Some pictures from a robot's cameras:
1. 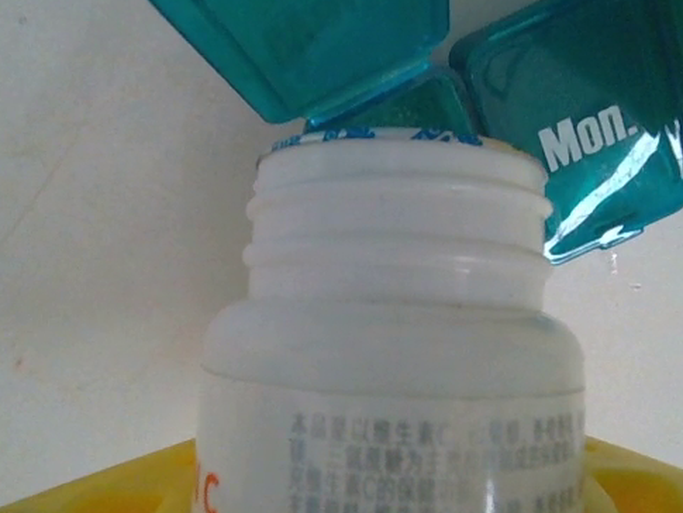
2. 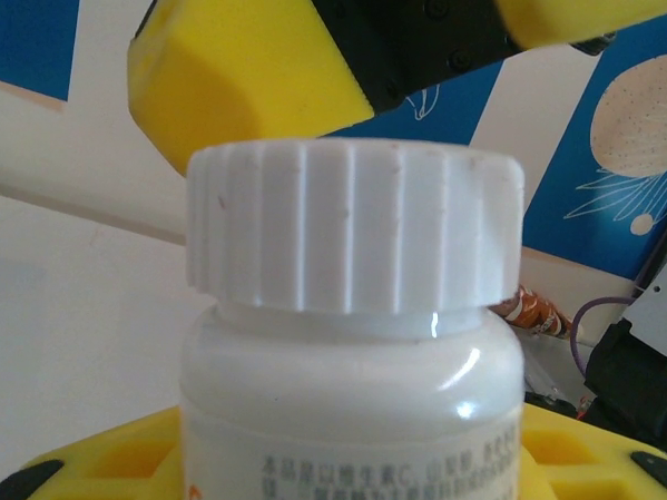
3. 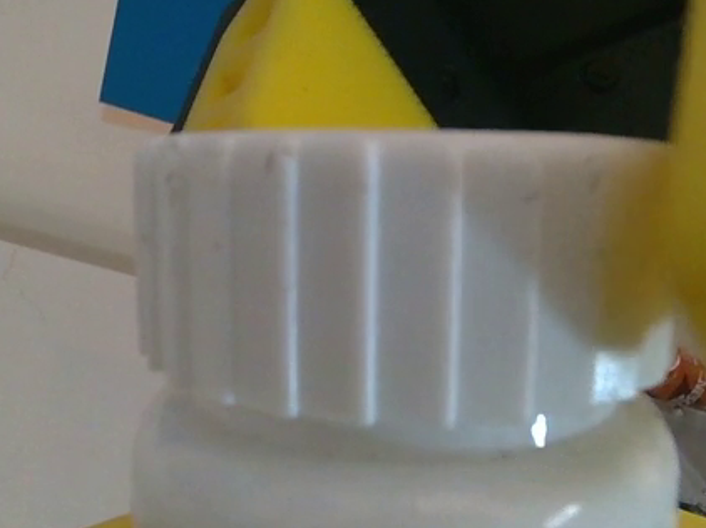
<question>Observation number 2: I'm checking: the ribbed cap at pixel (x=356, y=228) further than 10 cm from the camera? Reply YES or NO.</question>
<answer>NO</answer>
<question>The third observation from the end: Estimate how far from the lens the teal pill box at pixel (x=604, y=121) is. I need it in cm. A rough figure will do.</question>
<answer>Around 8 cm.</answer>
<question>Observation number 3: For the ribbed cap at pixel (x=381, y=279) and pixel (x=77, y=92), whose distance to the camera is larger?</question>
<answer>Looks like pixel (x=77, y=92).</answer>
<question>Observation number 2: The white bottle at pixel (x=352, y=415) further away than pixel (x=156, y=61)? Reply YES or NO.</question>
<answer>NO</answer>
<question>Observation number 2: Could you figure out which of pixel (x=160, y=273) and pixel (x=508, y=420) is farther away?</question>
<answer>Farther: pixel (x=160, y=273)</answer>
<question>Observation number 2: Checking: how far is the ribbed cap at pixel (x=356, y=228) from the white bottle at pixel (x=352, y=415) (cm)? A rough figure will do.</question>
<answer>Looks like 2 cm.</answer>
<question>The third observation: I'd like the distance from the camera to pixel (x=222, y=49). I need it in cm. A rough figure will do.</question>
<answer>Looks like 11 cm.</answer>
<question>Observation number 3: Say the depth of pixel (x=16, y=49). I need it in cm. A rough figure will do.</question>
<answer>That's 58 cm.</answer>
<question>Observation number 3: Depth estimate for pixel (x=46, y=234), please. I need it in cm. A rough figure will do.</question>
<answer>I'd estimate 63 cm.</answer>
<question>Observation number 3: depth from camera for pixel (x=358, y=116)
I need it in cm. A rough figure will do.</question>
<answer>Somewhere near 10 cm.</answer>
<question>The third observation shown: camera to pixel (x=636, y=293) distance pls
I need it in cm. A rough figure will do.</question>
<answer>About 5 cm from the camera.</answer>
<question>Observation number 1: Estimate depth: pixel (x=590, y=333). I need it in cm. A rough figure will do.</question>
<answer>Close to 12 cm.</answer>
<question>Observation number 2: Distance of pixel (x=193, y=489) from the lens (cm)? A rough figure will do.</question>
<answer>About 6 cm.</answer>
